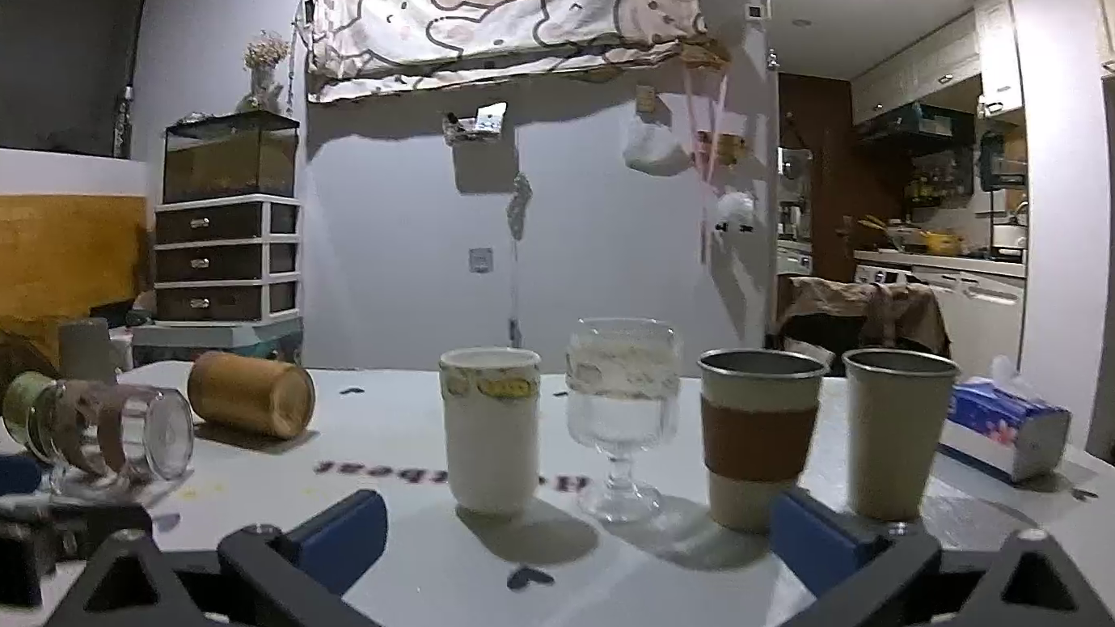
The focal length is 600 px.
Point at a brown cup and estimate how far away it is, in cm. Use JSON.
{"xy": [255, 396], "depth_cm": 47.7}
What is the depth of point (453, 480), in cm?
38.6
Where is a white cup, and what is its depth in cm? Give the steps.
Pixel: (488, 384)
Endpoints: (445, 432), (537, 432)
Apparent span = 537 - 445 = 92 px
True span ≈ 5.8 cm
Distance from the camera = focal length · true span / apparent span = 600 · 5.8 / 92 = 37.8 cm
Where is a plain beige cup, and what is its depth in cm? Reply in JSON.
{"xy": [901, 391], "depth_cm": 33.5}
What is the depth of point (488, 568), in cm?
31.4
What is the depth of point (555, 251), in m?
1.354
